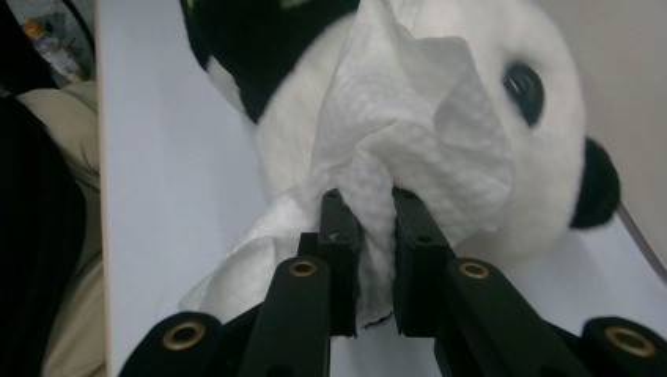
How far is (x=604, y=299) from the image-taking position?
0.576 ft

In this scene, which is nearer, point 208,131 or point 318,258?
point 318,258

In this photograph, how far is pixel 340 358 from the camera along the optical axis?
16.6 centimetres

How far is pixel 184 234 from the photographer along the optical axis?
19.4 cm

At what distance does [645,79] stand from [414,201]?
0.522 ft

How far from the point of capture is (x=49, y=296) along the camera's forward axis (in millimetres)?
270

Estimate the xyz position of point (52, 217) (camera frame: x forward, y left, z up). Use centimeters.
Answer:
(28.3, 23.4, -2.4)

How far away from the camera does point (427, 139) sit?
0.093 metres

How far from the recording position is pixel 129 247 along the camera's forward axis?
0.191 meters

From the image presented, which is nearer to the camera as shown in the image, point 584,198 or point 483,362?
point 483,362

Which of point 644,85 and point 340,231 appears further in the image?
point 644,85

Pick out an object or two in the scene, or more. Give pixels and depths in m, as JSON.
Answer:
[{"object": "wipe", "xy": [409, 132], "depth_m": 0.092}]

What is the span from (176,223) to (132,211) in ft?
0.094

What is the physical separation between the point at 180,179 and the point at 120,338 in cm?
9.1

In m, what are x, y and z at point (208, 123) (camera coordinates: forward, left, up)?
(0.227, 0.083, 0.043)

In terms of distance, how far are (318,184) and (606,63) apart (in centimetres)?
18.4

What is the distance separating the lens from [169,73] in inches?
9.68

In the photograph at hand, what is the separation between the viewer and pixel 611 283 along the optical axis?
17.9cm
